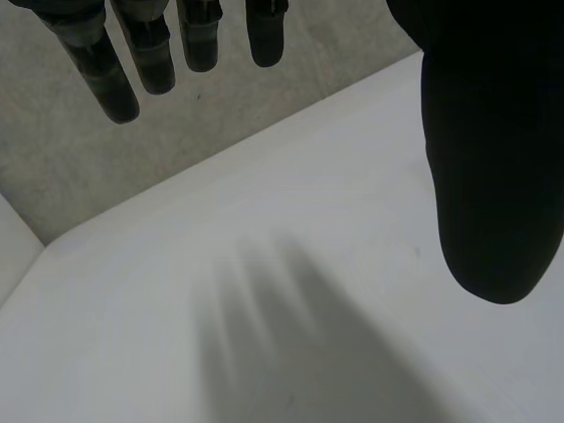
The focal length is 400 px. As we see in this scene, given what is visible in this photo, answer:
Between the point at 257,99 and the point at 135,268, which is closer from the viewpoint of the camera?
the point at 135,268

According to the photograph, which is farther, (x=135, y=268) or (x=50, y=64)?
(x=50, y=64)

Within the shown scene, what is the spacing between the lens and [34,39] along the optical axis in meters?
0.581

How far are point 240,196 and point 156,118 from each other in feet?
0.873

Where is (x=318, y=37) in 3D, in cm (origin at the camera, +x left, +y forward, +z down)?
(-6.3, 68.2, -30.0)

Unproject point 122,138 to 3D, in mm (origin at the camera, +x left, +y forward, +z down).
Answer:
(266, 656, -122)

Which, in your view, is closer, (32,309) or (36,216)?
(32,309)

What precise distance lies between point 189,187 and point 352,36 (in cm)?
39.2

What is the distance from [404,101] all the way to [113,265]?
16.89 inches

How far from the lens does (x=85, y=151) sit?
64.8 cm

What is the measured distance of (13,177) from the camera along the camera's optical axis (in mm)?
634

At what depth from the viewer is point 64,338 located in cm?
37.0

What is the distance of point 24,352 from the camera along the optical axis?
376 mm

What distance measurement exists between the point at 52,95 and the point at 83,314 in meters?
0.392

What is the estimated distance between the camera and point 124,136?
65.5cm

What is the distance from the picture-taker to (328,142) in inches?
20.65

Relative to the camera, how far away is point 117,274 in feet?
1.452

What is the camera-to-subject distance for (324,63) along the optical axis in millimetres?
699

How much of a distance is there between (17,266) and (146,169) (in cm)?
24.3

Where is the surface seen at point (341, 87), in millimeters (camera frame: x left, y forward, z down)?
(-108, 718, -224)

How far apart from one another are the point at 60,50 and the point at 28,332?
0.420m
